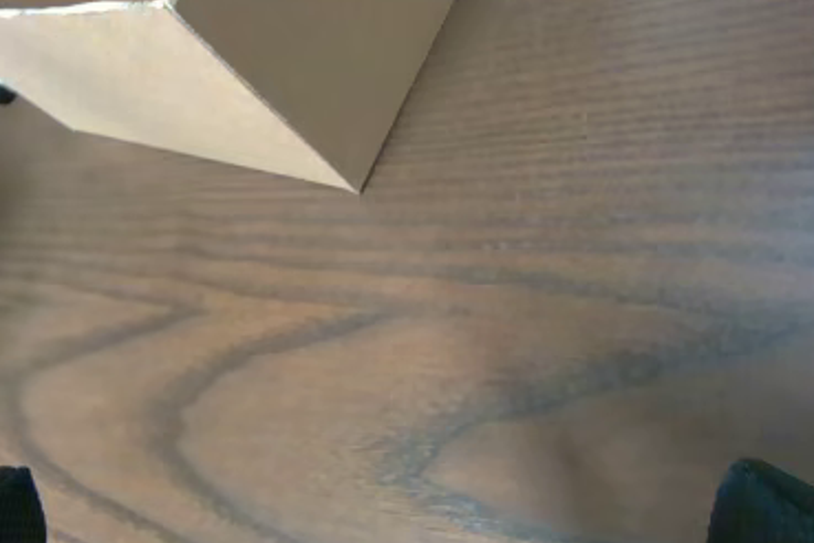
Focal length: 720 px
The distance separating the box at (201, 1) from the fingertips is 0.141 metres.
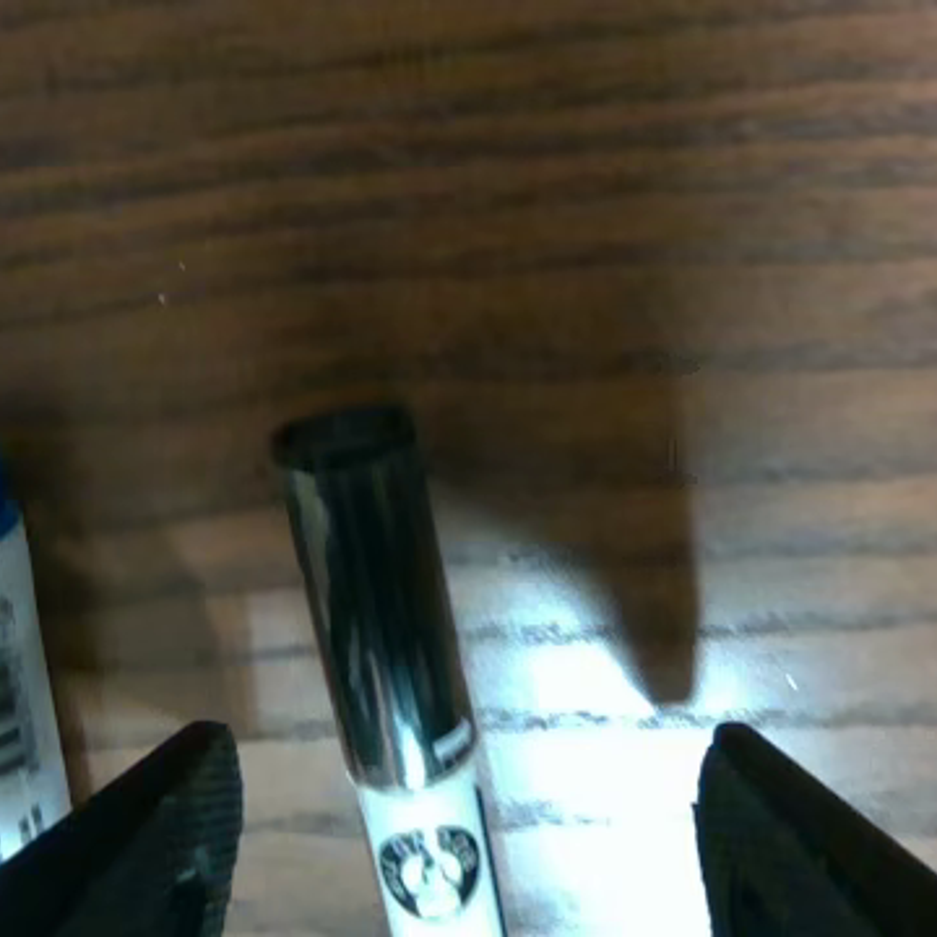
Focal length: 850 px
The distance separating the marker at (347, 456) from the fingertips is 0.040 metres.
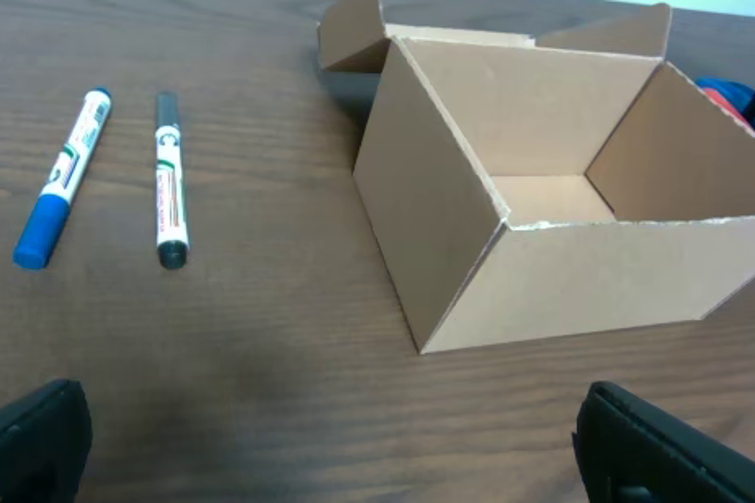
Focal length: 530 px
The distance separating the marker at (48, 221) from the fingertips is 0.219 metres.
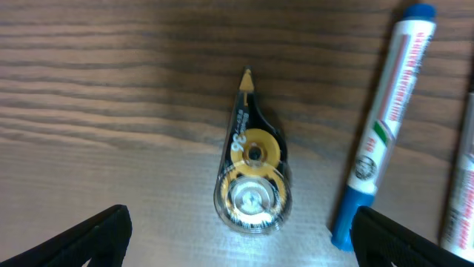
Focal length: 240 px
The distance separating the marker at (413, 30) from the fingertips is 0.125 metres.
